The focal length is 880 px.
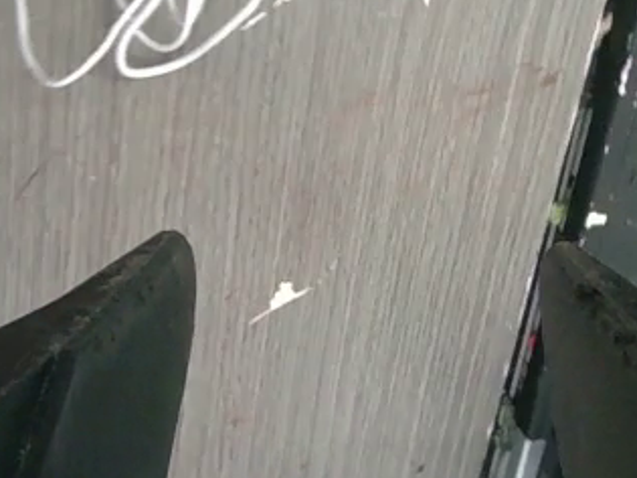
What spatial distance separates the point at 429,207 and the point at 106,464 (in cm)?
22.2

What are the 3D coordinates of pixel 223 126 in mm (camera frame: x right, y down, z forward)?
(-30, -36, 279)

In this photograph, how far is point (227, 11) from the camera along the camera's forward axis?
0.862 ft

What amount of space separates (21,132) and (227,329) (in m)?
0.10

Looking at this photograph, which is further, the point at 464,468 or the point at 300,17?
the point at 464,468

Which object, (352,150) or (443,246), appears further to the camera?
(443,246)

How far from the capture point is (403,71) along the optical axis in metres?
0.29

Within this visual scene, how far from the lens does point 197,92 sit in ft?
0.89

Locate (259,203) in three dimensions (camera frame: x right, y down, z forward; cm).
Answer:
(-1.9, -1.2, 29.5)

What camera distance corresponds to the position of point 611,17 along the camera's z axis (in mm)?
299

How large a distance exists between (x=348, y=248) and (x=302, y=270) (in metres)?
0.02

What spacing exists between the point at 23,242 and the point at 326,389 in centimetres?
12.4

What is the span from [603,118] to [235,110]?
139 mm

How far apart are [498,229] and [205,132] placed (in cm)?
11.8

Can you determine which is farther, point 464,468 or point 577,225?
point 464,468

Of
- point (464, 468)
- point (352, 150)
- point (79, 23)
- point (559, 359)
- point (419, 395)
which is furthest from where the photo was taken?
point (464, 468)

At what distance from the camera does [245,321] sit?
1.028ft

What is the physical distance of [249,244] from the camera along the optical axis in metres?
0.30

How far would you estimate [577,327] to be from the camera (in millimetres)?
115

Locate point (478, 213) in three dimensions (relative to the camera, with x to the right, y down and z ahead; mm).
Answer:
(59, -10, 321)

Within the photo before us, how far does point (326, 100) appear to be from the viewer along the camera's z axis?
0.28 meters

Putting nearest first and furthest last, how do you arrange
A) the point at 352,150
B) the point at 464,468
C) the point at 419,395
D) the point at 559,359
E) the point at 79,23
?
the point at 559,359 → the point at 79,23 → the point at 352,150 → the point at 419,395 → the point at 464,468

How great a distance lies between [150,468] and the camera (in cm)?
12.3
